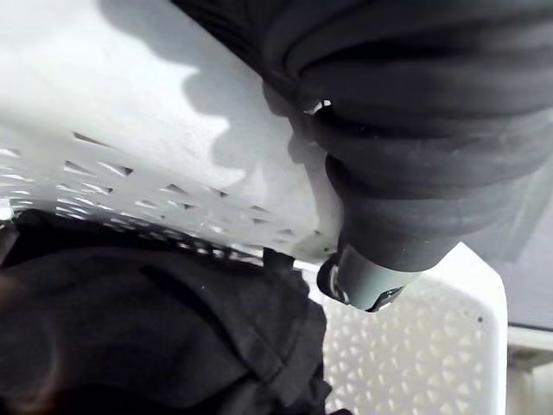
> Compare the depth of the spot at pixel (108, 328) and the spot at pixel (253, 207); which is closer to the camera? Reply in plain English.
Between the spot at pixel (253, 207) and the spot at pixel (108, 328), the nearer to the camera turns out to be the spot at pixel (253, 207).
> Estimate how far from the lens the black garment at (147, 328) is. Reply in plain English.
The black garment at (147, 328) appears at a camera distance of 122 mm.
> farther from camera: the spot at pixel (507, 206) or the spot at pixel (20, 395)? Reply in plain English.
Comparing how far the spot at pixel (507, 206) and the spot at pixel (20, 395) are from the camera, the farther is the spot at pixel (20, 395).
> distance camera the spot at pixel (228, 73)
Reply in plain English.
Judging by eye, the spot at pixel (228, 73) is 66 mm from the camera.
> What distance is the spot at pixel (515, 181) from the camera at? Reply in plain English.
The range from the camera to the spot at pixel (515, 181) is 61 mm.
> Compute the depth of the spot at pixel (397, 243) in camera coordinates. Reply in plain English.
The distance from the camera to the spot at pixel (397, 243) is 80 mm.
